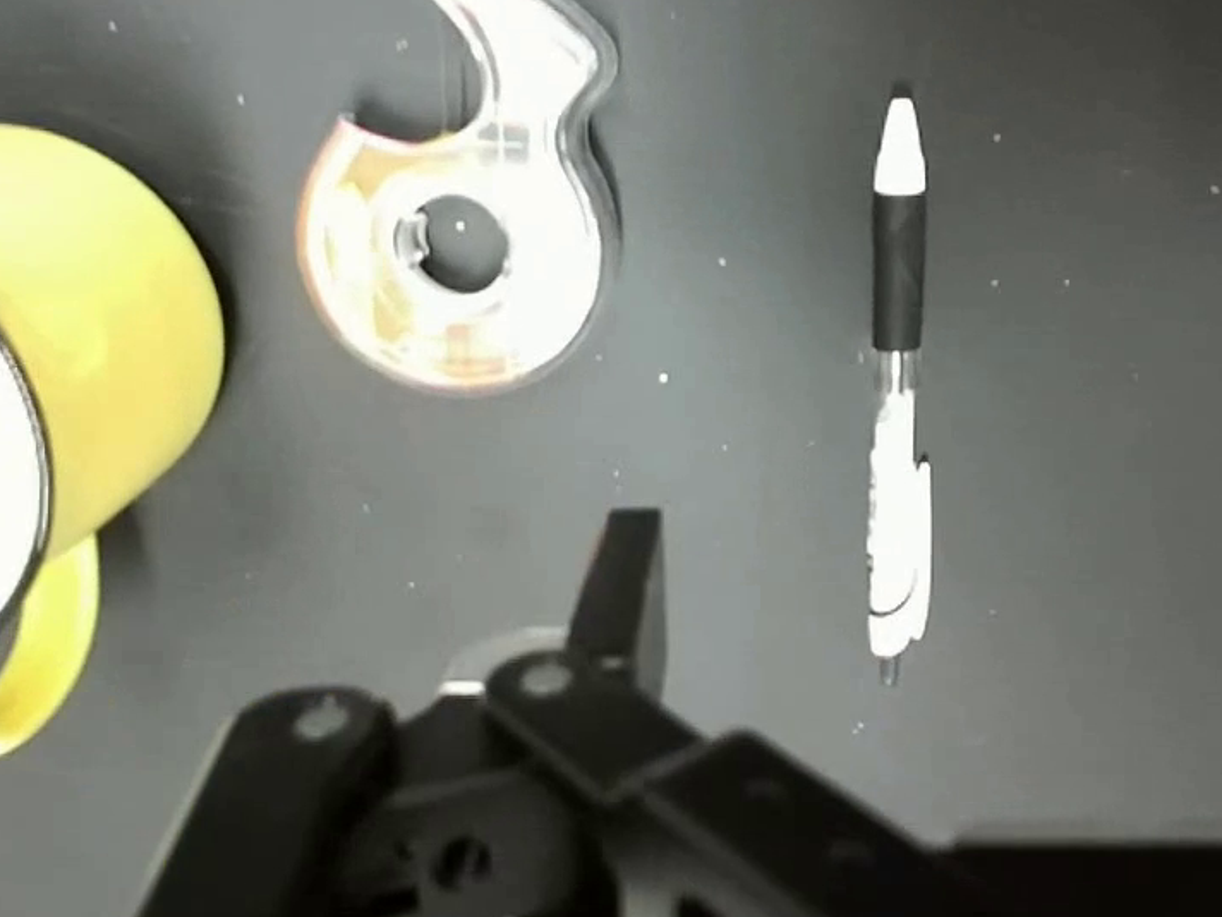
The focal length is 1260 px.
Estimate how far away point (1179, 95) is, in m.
0.269
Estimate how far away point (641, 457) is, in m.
0.296
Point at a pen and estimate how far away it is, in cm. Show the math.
Pixel: (900, 478)
Edges: (899, 95), (899, 672)
Span in pixels = 672 − 95 = 577 px
Real span ≈ 14.0 cm
Depth = focal length × real span / span in pixels = 1260 × 14.0 / 577 = 30.6 cm
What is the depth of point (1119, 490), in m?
0.299
